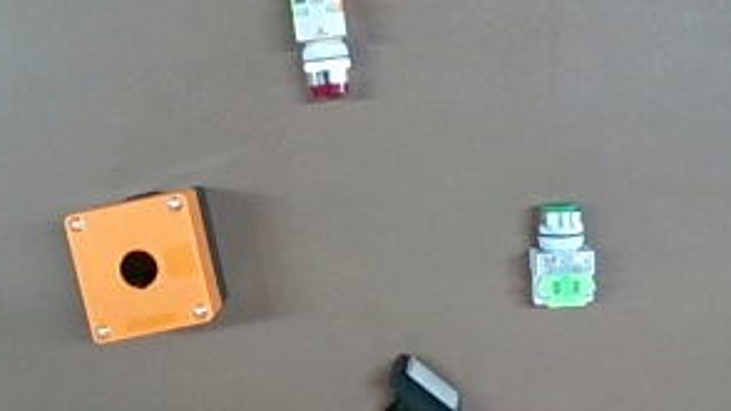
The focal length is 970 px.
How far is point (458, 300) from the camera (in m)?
0.63
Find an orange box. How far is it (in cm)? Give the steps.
Location: (142, 250)
Edges: (77, 281), (215, 250)
Span in pixels = sqrt((215 - 77)**2 + (281 - 250)**2) = 141 px
True span ~ 8.0 cm
Distance = focal length * true span / span in pixels = 970 * 8.0 / 141 = 55.0 cm
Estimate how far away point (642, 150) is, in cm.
62.2
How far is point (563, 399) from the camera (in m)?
0.64
